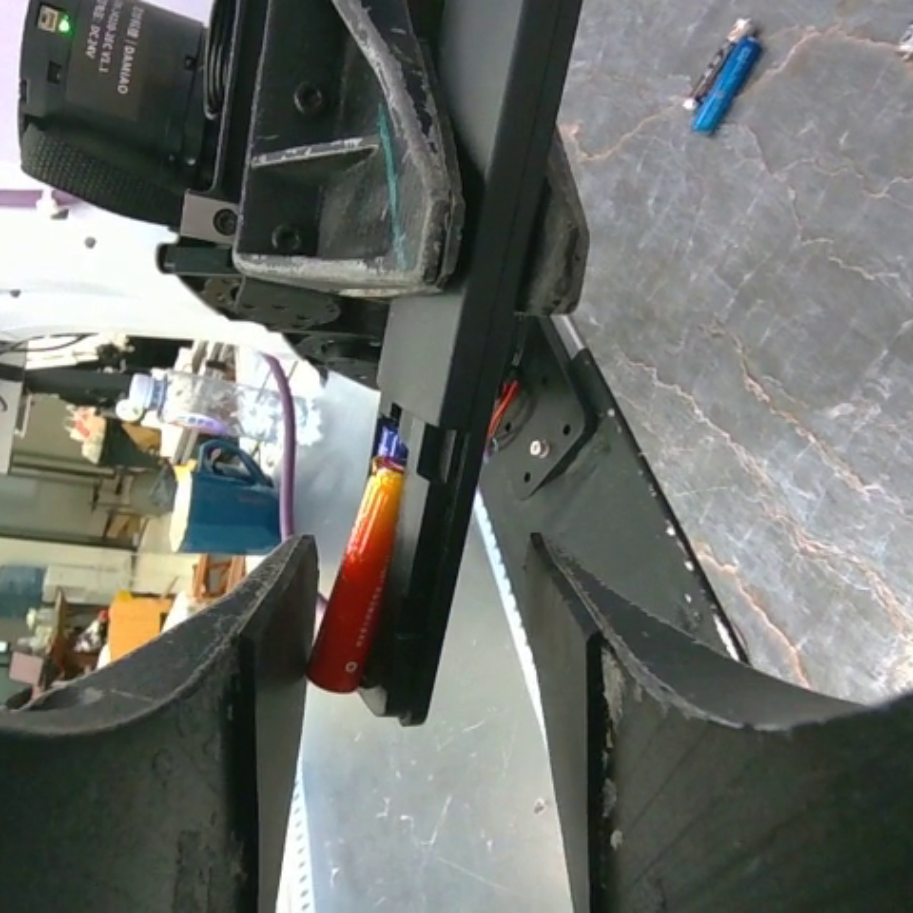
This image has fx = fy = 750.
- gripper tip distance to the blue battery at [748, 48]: 30.9 centimetres.
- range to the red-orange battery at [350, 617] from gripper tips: 2.6 centimetres.
